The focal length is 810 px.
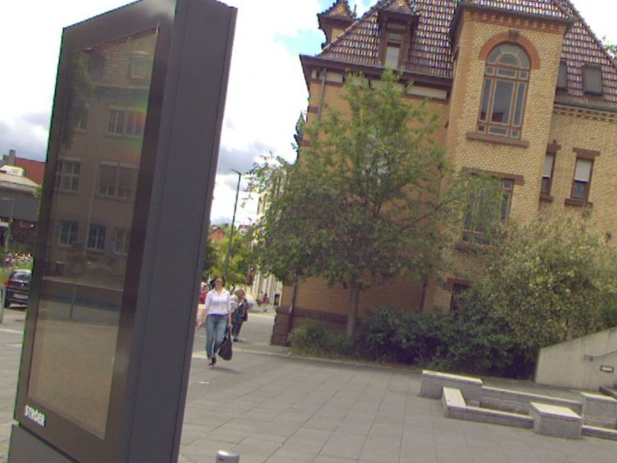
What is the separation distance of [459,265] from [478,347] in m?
4.53

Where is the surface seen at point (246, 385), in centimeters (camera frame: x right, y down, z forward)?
(-101, 247, 1331)

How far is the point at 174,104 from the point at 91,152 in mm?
22085

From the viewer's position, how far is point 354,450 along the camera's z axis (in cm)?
832

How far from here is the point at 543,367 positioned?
66.9ft

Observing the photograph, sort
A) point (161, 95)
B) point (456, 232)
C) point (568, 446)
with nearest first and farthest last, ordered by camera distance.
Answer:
point (161, 95) → point (568, 446) → point (456, 232)

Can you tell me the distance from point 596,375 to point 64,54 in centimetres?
1876

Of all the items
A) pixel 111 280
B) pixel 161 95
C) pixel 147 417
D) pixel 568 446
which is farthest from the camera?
pixel 111 280

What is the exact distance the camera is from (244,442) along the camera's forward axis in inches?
317

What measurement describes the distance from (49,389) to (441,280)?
14.8 meters

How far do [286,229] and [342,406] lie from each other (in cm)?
975

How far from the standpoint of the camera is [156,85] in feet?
10.7

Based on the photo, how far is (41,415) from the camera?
827 centimetres

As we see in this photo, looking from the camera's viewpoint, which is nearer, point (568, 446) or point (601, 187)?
point (568, 446)

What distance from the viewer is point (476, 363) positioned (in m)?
20.5

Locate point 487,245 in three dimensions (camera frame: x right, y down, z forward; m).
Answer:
(5.23, 0.39, 23.34)

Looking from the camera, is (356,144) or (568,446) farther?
(356,144)

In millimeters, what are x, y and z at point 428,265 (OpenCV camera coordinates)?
(3274, 902, 21762)

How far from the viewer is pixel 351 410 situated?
455 inches

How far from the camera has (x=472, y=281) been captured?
21.6 meters

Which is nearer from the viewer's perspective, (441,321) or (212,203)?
(212,203)

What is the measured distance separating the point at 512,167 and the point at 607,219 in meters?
4.15

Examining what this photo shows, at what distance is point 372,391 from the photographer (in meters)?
14.7
